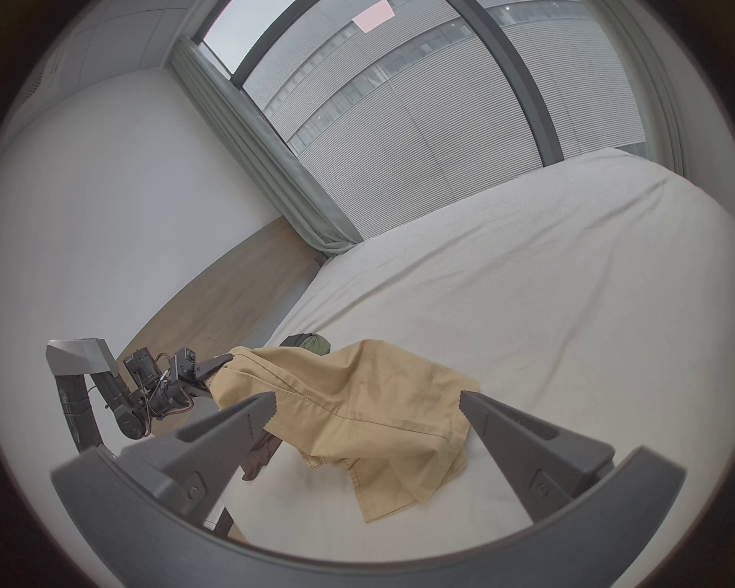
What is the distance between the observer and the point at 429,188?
108.5 centimetres

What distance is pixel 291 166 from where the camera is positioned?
1.080m

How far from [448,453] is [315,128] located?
1.550 metres

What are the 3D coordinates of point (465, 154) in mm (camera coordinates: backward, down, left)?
(-899, -786, -555)

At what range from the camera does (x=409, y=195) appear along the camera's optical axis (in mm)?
1148

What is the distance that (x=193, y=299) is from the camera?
0.762 meters

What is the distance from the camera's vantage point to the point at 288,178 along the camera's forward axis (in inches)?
44.48

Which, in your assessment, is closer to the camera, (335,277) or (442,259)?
(442,259)

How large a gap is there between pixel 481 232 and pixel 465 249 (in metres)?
0.101

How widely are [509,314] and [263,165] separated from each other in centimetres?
151.2

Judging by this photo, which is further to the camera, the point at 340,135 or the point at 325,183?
the point at 325,183

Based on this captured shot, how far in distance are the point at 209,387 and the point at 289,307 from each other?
3.098 feet

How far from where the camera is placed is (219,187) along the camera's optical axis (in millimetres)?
1009

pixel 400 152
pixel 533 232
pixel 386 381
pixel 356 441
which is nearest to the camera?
pixel 356 441

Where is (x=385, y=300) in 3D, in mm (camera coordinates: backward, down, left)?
(-607, 18, -57)

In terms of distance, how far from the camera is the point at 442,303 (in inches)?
17.85

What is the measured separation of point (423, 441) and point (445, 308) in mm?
300

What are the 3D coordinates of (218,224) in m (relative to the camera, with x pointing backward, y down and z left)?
(-0.970, -0.414, 0.883)

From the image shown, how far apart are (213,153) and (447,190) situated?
161.8 centimetres

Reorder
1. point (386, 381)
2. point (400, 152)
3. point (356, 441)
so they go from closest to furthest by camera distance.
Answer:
point (356, 441) < point (386, 381) < point (400, 152)

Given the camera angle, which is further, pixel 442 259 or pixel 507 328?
pixel 442 259

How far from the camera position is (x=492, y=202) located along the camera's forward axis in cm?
70.2

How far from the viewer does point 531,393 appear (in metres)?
0.204
